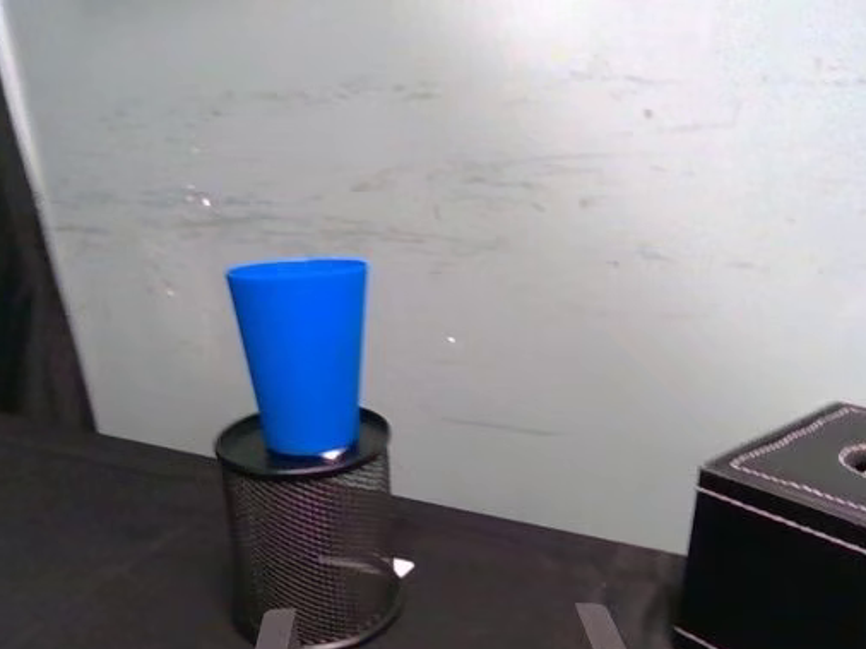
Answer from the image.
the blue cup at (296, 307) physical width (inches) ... 1.9
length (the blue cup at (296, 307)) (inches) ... 3.7
